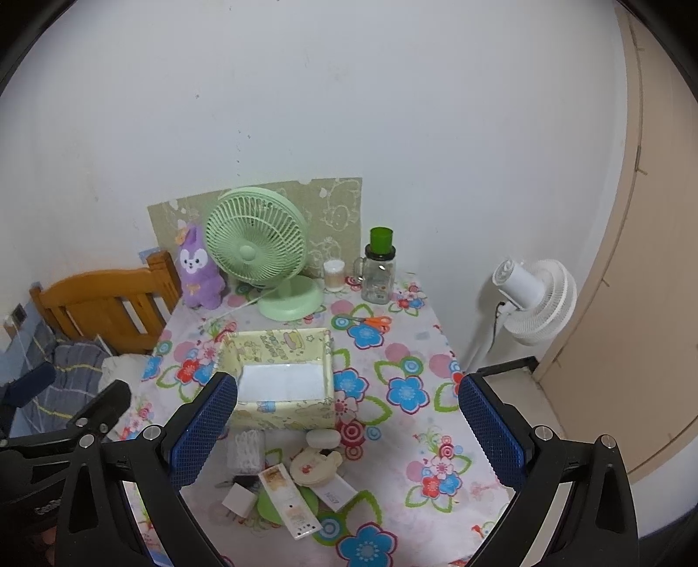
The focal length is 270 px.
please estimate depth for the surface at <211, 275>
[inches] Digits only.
25.1
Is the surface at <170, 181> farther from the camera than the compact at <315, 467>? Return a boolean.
True
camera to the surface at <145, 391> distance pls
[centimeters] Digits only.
44.7
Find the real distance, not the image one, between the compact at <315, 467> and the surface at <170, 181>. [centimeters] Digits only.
72.0
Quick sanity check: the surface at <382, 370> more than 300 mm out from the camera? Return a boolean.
True
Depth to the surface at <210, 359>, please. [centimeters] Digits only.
53.4
